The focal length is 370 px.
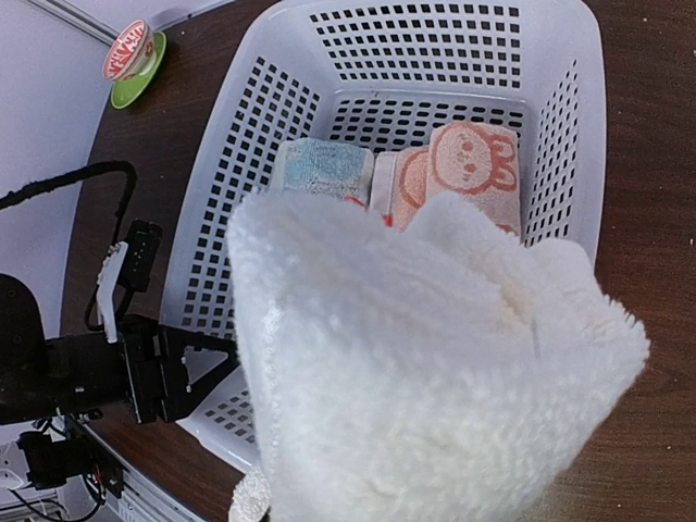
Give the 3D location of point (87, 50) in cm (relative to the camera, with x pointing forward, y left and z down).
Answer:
(54.5, 55.6, -43.5)

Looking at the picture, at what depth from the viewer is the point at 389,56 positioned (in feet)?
0.906

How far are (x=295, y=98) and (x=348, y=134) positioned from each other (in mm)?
59

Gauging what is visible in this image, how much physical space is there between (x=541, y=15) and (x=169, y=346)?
12.77 inches

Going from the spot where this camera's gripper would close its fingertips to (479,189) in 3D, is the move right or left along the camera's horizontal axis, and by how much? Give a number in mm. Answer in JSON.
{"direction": "right", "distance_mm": 80}

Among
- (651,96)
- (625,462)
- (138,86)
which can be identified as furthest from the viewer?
(138,86)

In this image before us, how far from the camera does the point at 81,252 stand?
1.700 feet

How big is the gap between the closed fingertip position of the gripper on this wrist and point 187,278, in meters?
0.214

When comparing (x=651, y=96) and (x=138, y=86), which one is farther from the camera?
(x=138, y=86)

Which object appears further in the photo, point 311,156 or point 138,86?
point 138,86

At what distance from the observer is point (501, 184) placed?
22.9 cm

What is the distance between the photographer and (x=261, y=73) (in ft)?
0.886

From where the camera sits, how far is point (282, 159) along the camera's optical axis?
11.52 inches

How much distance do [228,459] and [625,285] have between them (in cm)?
31.2

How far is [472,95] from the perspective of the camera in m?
0.286

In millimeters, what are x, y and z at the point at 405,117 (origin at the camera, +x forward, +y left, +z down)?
(308, -46, -124)

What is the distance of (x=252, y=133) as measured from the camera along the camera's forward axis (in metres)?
0.282

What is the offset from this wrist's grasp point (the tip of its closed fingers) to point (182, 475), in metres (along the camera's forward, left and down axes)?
(0.275, 0.213, 0.213)

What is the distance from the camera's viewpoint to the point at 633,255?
0.732 feet

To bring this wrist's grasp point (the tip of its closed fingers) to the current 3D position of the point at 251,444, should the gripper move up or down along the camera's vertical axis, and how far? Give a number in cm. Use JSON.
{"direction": "down", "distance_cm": 7.4}

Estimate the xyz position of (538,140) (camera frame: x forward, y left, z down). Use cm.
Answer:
(24.7, -14.1, -9.0)

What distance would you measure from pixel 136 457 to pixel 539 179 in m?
0.580

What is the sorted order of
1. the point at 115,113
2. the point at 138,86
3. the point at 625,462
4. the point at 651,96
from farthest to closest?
the point at 115,113, the point at 138,86, the point at 651,96, the point at 625,462

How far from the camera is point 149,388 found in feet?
0.687

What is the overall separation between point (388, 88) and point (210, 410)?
12.40 inches

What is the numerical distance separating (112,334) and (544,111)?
348 mm

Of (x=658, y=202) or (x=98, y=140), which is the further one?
(x=98, y=140)
